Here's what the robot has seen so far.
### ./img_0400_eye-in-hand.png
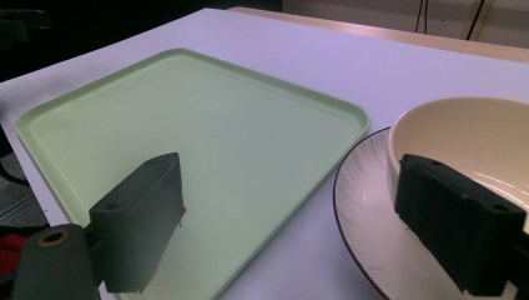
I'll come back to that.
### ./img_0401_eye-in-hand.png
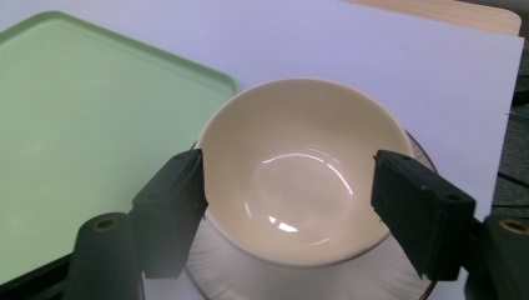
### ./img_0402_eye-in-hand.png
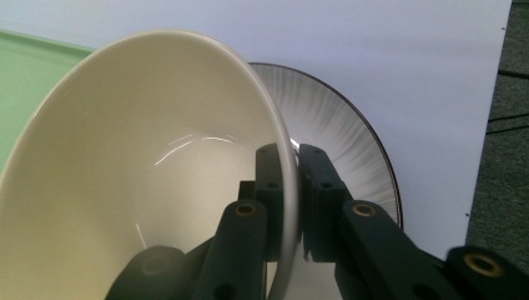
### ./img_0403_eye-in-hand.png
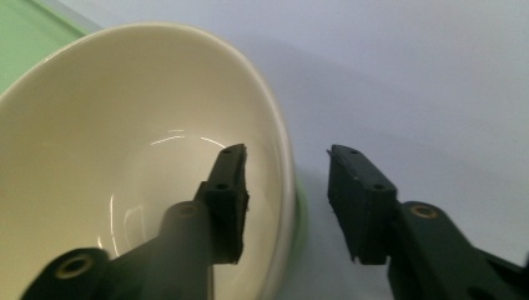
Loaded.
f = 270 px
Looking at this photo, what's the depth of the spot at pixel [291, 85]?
14.9 cm
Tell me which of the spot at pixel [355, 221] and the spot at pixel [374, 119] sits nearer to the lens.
the spot at pixel [355, 221]
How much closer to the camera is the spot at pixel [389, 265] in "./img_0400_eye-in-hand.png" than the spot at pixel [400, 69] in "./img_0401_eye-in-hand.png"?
11.6 cm
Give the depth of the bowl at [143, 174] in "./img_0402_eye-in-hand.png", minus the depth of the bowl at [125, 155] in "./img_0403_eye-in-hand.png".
3.3 cm
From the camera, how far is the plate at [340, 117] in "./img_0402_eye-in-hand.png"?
15.0 cm
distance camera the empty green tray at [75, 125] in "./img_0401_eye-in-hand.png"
27.6 cm
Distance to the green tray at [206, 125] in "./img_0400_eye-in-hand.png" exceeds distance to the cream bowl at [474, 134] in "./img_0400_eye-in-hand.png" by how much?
12.7 cm
